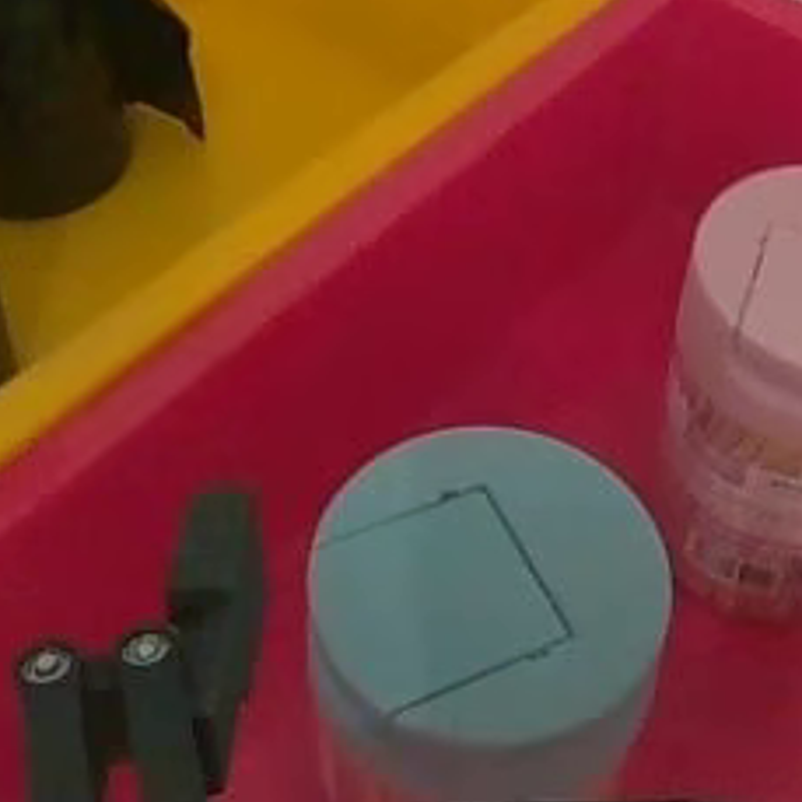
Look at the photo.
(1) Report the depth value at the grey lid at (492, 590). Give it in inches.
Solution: I'd say 7.2 in.
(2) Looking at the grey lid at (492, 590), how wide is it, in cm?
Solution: 4.8 cm wide.
